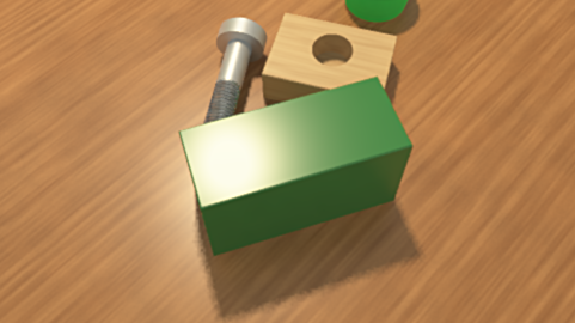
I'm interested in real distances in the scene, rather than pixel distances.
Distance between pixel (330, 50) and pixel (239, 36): 2.3 in
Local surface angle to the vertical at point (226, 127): 90°
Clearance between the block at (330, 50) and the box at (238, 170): 0.4 in
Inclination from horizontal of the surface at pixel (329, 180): 90°
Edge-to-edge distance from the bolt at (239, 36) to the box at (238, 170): 0.3 in
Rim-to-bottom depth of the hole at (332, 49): 0.7 in
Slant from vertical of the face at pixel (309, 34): 89°
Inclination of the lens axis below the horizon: 62°
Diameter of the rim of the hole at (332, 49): 1.0 in
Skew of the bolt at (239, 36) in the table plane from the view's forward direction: 10°
